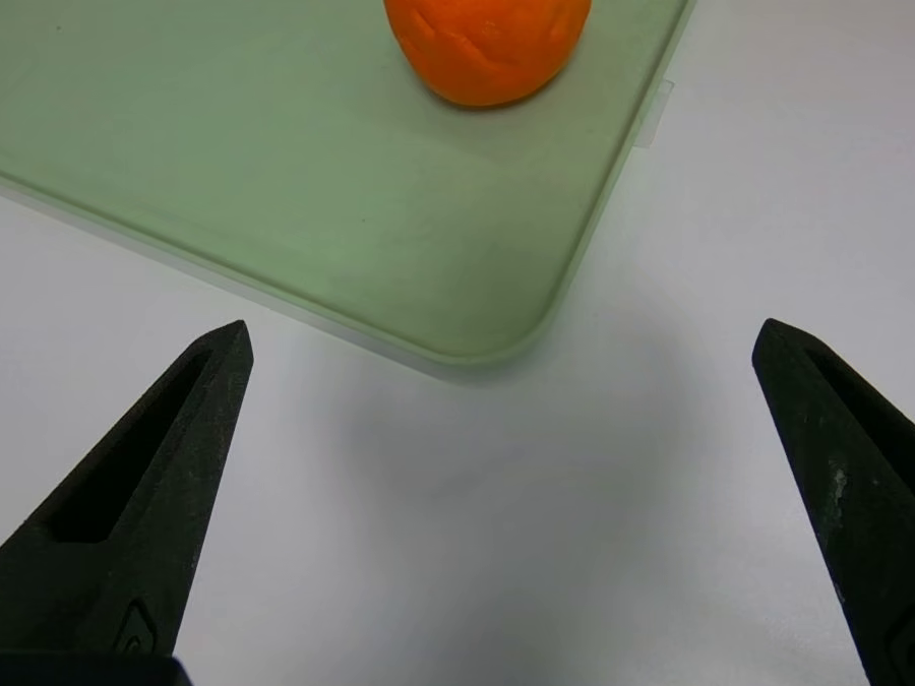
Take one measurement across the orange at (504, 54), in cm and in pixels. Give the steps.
Physical size ~ 5.9 cm
Opposite edges: (404, 54), (570, 54)
Size in pixels = 570 - 404 = 166 px
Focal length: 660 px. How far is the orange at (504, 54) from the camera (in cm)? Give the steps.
Depth = focal length * physical size / size in pixels = 660 * 5.9 / 166 = 23.5 cm
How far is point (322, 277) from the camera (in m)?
0.260
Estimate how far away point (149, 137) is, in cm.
29.6
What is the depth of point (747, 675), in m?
0.197
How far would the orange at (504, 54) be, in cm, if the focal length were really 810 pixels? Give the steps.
Depth = focal length * physical size / size in pixels = 810 * 5.9 / 166 = 28.8 cm
